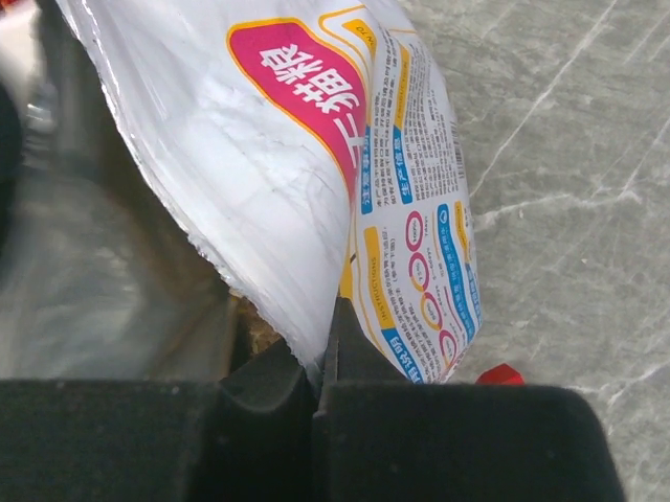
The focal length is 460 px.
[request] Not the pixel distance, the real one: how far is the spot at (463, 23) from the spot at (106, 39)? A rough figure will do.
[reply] About 0.37 meters.
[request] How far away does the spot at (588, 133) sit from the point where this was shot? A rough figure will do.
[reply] About 0.41 meters.
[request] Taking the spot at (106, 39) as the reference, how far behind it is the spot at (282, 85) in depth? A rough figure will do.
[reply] About 0.04 meters.
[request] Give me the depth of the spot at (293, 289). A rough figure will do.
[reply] About 0.11 meters.
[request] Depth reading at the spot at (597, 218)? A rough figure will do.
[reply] About 0.42 meters.
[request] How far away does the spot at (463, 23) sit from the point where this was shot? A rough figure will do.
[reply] About 0.40 meters.
